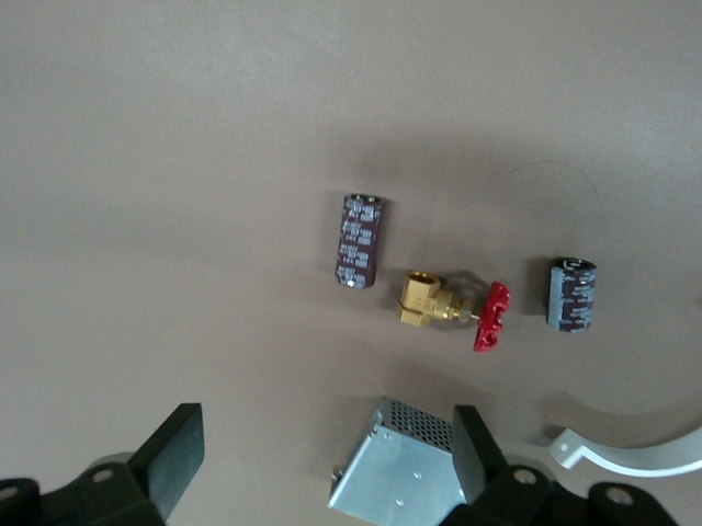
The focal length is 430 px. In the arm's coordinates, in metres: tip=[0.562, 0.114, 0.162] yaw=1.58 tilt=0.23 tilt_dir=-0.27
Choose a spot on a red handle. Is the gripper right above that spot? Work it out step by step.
Red handle: pixel (496, 307)
Going straight down, the gripper lands at: (354, 281)
Error right in the picture ≈ 0.098 m
Error up in the picture ≈ -0.005 m
Picture right, in the arm's axes = (cos(yaw), sin(yaw)) = (cos(1.58), sin(1.58)) = (-0.009, 1.000)
Picture up, in the arm's axes = (-sin(yaw), cos(yaw)) = (-1.000, -0.009)
Move = error right × picture right + error up × picture up = 0.098 × (-0.009, 1.000) + (-0.005) × (-1.000, -0.009) = (0.004, 0.098) m
Target = tip + move = (0.562, 0.114) + (0.004, 0.098) = (0.566, 0.212) m
Length of the move = √(0.004² + 0.098²) = 0.098 m
Lined up (within 0.02 m)? 0.098 ≥ 0.02, so no
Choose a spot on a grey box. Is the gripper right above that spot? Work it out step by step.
Grey box: pixel (398, 481)
Going straight down, the gripper lands at: (354, 281)
Error right in the picture ≈ 0.035 m
Error up in the picture ≈ -0.160 m
Picture right, in the arm's axes = (cos(yaw), sin(yaw)) = (cos(1.58), sin(1.58)) = (-0.009, 1.000)
Picture up, in the arm's axes = (-sin(yaw), cos(yaw)) = (-1.000, -0.009)
Move = error right × picture right + error up × picture up = 0.035 × (-0.009, 1.000) + (-0.160) × (-1.000, -0.009) = (0.160, 0.036) m
Target = tip + move = (0.562, 0.114) + (0.160, 0.036) = (0.722, 0.150) m
Length of the move = √(0.160² + 0.036²) = 0.164 m
Lined up (within 0.02 m)? 0.164 ≥ 0.02, so no
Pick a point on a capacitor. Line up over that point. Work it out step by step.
Capacitor: pixel (574, 274)
Going straight down, the gripper lands at: (354, 281)
Error right in the picture ≈ 0.151 m
Error up in the picture ≈ 0.015 m
Picture right, in the arm's axes = (cos(yaw), sin(yaw)) = (cos(1.58), sin(1.58)) = (-0.009, 1.000)
Picture up, in the arm's axes = (-sin(yaw), cos(yaw)) = (-1.000, -0.009)
Move = error right × picture right + error up × picture up = 0.151 × (-0.009, 1.000) + 0.015 × (-1.000, -0.009) = (-0.016, 0.151) m
Target = tip + move = (0.562, 0.114) + (-0.016, 0.151) = (0.546, 0.265) m
Length of the move = √((-0.016)² + 0.151²) = 0.152 m
Lined up before the move (within 0.02 m)? 0.152 ≥ 0.02, so no
